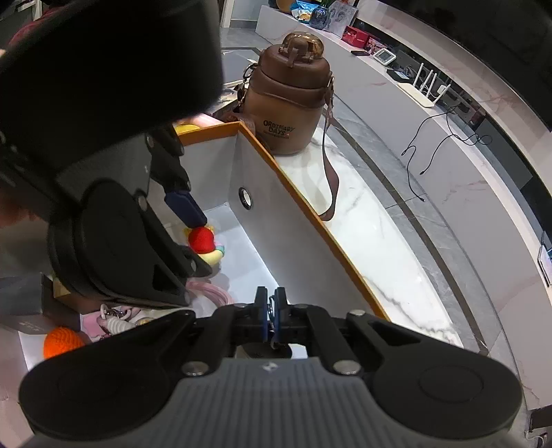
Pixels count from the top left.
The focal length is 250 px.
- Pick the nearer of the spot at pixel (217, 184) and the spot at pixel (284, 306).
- The spot at pixel (284, 306).
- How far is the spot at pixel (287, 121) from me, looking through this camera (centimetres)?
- ~30.4 cm.
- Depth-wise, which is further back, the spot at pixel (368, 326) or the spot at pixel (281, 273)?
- The spot at pixel (281, 273).
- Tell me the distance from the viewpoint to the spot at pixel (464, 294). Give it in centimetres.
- ~82.8 cm.
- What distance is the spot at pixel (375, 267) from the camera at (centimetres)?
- ~30.6 cm.
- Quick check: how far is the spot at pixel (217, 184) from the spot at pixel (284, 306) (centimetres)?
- ~18.3 cm.
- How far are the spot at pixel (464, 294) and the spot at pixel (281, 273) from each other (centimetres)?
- ~101.2 cm.
